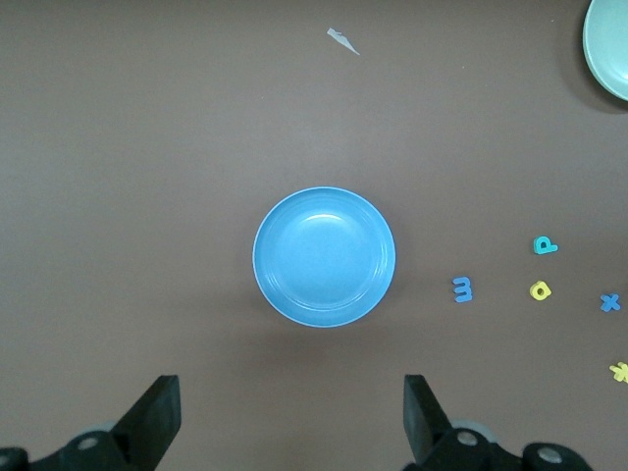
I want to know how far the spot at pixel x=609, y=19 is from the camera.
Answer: 51.5 cm
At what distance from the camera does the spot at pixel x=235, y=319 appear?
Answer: 56.4 cm
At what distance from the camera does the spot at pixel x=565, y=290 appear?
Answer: 56.4 cm
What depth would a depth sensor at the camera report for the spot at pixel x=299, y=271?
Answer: 55.1 cm
